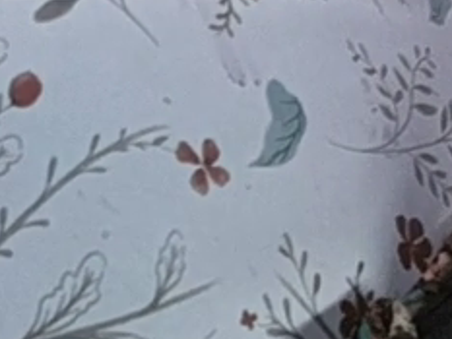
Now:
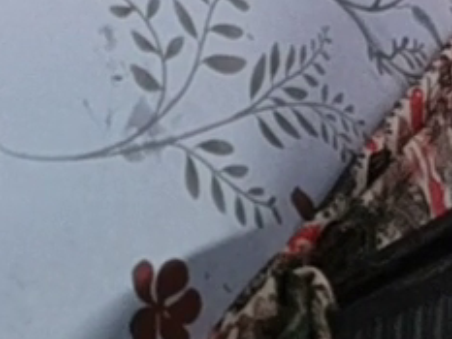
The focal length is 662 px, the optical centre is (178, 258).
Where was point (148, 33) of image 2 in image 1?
[384, 86]
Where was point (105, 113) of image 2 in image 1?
[371, 128]
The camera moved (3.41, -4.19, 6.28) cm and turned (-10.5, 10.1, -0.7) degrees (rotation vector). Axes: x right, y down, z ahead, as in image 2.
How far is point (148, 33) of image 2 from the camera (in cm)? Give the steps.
In image 1: (384, 86)
Lens distortion: too large to triangulate
Estimated depth ~ 11.4 cm
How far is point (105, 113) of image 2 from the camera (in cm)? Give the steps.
In image 1: (371, 128)
Lens distortion: too large to triangulate
Estimated depth ~ 10.4 cm
